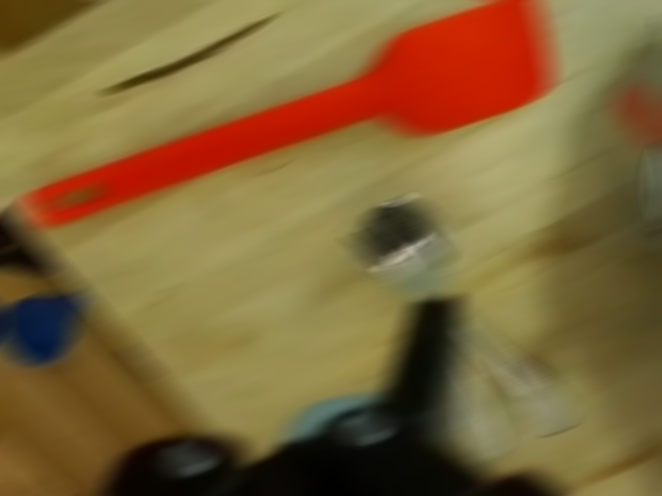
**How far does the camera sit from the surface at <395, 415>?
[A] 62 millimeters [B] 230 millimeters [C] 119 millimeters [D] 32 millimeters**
C

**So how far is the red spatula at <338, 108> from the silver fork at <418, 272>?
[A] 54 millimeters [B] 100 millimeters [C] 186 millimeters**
B

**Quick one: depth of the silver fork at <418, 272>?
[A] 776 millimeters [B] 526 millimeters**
B

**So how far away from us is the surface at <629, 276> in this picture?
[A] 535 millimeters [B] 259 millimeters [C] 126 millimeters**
A

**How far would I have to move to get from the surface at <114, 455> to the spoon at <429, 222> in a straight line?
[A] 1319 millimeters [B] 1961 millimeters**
A

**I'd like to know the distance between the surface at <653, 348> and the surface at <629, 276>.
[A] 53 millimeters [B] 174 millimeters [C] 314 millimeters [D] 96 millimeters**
A

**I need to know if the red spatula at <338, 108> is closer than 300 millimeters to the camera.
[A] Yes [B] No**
B

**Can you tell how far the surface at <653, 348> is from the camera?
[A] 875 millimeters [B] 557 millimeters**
B

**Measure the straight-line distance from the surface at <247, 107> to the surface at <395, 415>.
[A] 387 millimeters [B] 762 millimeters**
A

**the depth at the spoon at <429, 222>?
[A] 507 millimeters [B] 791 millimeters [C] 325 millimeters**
A

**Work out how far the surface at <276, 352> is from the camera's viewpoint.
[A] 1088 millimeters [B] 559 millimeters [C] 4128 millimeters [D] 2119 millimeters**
B

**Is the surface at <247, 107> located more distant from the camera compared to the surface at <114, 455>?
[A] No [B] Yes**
A

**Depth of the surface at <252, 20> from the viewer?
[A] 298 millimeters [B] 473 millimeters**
B

